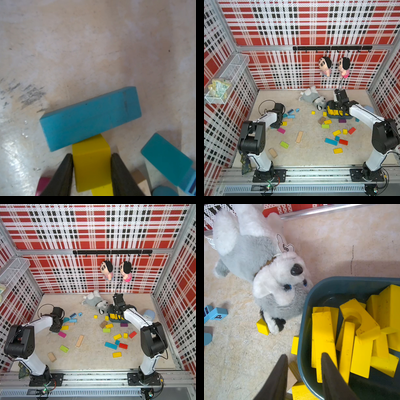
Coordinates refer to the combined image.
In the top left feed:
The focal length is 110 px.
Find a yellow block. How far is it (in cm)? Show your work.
Position in the image: (91, 163)
Edges: (73, 164), (110, 160)
Apparent size = √((110 - 73)² + (164 - 160)²) = 37 px
True size ≈ 2.8 cm
Distance from the camera = focal length · true size / apparent size = 110 · 2.8 / 37 = 8.3 cm
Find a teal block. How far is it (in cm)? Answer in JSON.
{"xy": [90, 117], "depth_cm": 9.7}
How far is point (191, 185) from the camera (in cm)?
13.4
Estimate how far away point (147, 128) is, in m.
0.128
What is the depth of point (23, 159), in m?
0.101
